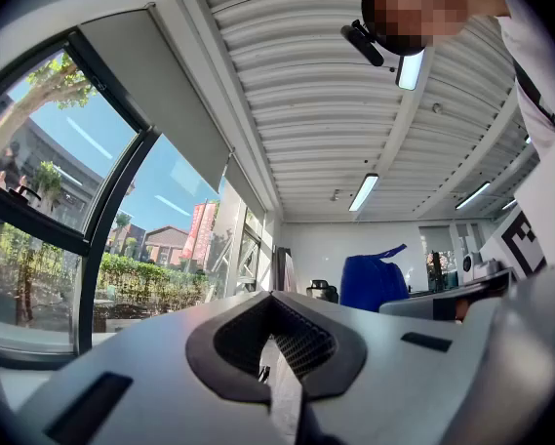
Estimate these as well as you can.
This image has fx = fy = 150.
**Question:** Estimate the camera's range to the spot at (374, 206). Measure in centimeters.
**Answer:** About 344.1 centimeters from the camera.

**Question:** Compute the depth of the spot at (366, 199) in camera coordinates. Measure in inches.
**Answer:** Approximately 102.1 inches.

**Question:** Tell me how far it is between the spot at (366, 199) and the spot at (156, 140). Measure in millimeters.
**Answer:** Estimated: 3132 millimeters.

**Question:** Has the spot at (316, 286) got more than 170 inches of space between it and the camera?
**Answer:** no

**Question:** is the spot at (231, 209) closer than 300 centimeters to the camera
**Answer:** yes

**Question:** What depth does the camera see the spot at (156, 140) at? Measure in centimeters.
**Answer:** Roughly 75.8 centimeters.

